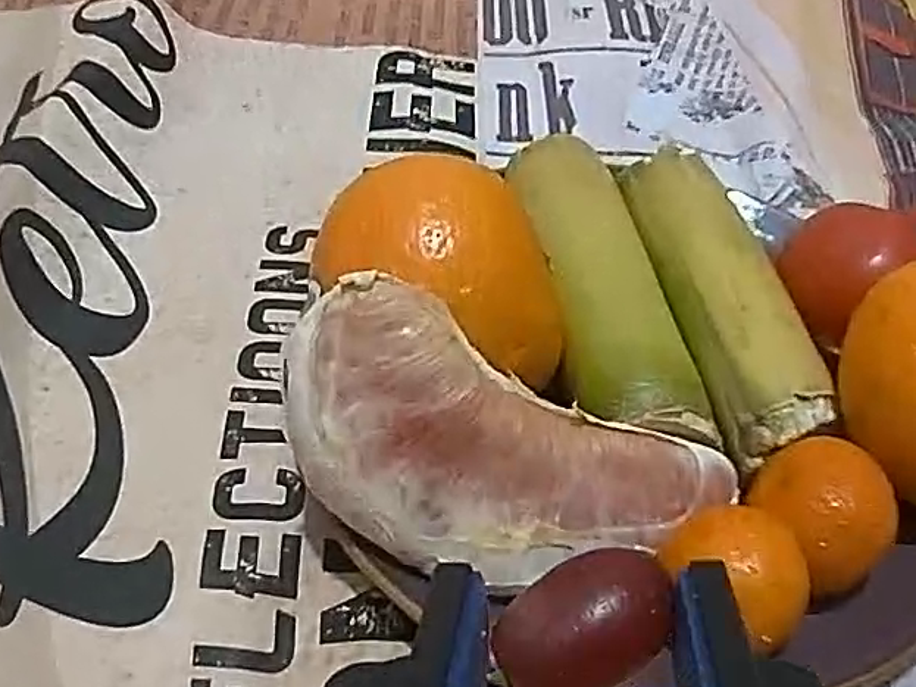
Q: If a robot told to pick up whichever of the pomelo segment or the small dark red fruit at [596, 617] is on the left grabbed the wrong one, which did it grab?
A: The small dark red fruit.
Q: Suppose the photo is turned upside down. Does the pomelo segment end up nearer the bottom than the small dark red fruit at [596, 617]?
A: Yes.
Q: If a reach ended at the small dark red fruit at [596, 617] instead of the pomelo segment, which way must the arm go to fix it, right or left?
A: Left.
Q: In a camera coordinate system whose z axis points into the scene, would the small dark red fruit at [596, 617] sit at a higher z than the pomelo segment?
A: No.
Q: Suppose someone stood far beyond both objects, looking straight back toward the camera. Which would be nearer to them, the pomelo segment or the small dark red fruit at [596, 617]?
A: The pomelo segment.
